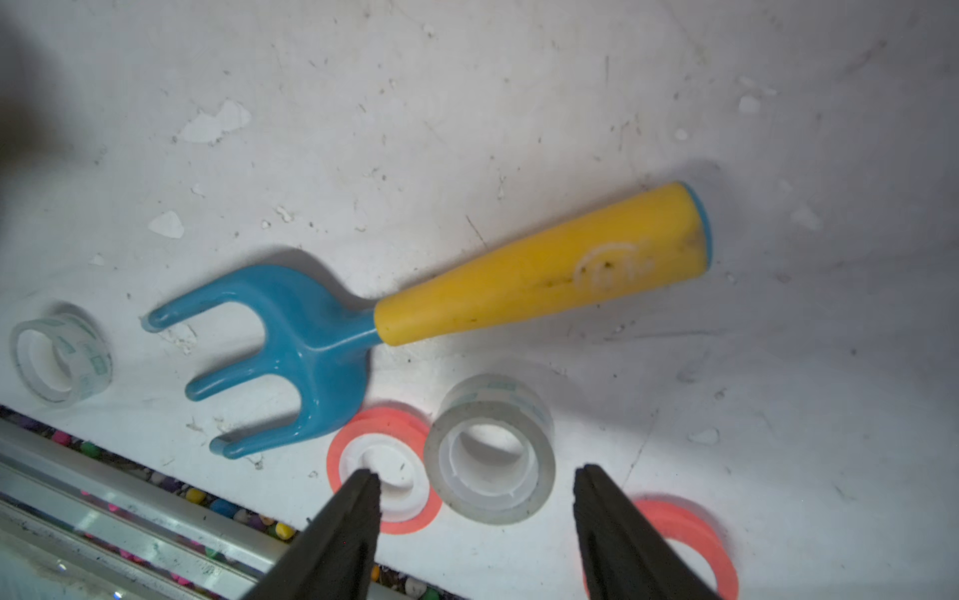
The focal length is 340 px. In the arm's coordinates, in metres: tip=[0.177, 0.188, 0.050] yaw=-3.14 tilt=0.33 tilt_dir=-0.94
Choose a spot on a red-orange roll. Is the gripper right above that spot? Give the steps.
Red-orange roll: pixel (342, 446)
Going straight down, the gripper lands at: (488, 434)
Gap right in the picture ~ -0.063 m
Gap up in the picture ~ -0.018 m
Picture right, in the arm's axes = (cos(yaw), sin(yaw)) = (cos(-3.14), sin(-3.14)) = (-1.000, -0.002)
Picture up, in the arm's axes = (-sin(yaw), cos(yaw)) = (0.002, -1.000)
Move = gap right * picture right + gap up * picture up = -0.063 * (-1.000, -0.002) + (-0.018) * (0.002, -1.000) = (0.063, 0.018) m
Target = tip + move = (0.177, 0.188) + (0.063, 0.018) = (0.240, 0.206) m
Distance to move = sqrt(0.063**2 + 0.018**2) = 0.066 m
Lined up (within 0.02 m)? 0.066 >= 0.02, so no
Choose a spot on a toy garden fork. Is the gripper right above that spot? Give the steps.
Toy garden fork: pixel (310, 333)
Going straight down, the gripper lands at: (488, 434)
Gap right in the picture ~ -0.067 m
Gap up in the picture ~ 0.030 m
Picture right, in the arm's axes = (cos(yaw), sin(yaw)) = (cos(-3.14), sin(-3.14)) = (-1.000, -0.002)
Picture up, in the arm's axes = (-sin(yaw), cos(yaw)) = (0.002, -1.000)
Move = gap right * picture right + gap up * picture up = -0.067 * (-1.000, -0.002) + 0.030 * (0.002, -1.000) = (0.067, -0.030) m
Target = tip + move = (0.177, 0.188) + (0.067, -0.030) = (0.244, 0.158) m
Distance to move = sqrt(0.067**2 + (-0.030)**2) = 0.073 m
Lined up (within 0.02 m)? 0.073 >= 0.02, so no
